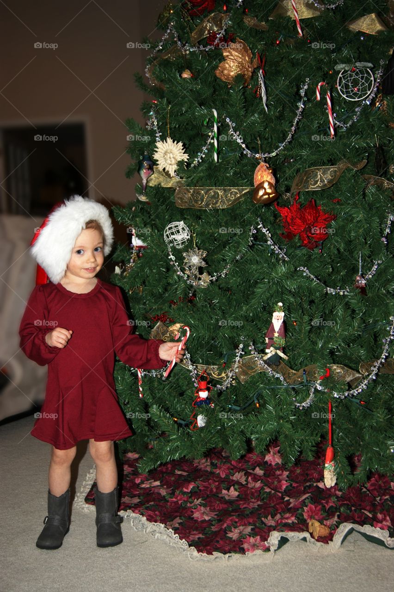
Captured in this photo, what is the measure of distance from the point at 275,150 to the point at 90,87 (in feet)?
8.74

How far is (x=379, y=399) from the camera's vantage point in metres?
1.71

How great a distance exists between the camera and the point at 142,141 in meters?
1.85

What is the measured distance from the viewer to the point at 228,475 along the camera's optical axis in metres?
1.90

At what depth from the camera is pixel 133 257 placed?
6.17 feet

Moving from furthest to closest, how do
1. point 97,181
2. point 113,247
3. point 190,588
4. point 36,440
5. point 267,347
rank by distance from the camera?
point 97,181, point 36,440, point 113,247, point 267,347, point 190,588

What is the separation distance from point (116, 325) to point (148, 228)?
1.17 feet

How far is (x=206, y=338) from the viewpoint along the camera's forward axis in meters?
1.74

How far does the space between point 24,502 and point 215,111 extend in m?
1.50

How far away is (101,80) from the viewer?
12.7 ft

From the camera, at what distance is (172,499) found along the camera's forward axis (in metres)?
1.76

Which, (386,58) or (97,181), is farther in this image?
(97,181)

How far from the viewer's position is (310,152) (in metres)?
1.67

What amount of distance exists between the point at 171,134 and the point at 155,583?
1.43 metres

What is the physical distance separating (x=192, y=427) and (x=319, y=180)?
94 centimetres

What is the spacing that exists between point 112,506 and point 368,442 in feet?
2.75

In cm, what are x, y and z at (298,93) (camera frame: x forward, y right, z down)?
(176, 35, -70)

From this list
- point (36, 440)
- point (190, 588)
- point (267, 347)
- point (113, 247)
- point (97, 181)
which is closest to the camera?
point (190, 588)

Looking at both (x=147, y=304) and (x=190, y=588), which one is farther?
(x=147, y=304)

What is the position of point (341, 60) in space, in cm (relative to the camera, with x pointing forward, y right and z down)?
(170, 48, -78)

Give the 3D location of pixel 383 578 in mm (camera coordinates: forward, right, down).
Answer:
(1373, 502, 762)

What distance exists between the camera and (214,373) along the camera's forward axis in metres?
1.76

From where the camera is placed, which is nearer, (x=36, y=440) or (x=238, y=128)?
(x=238, y=128)
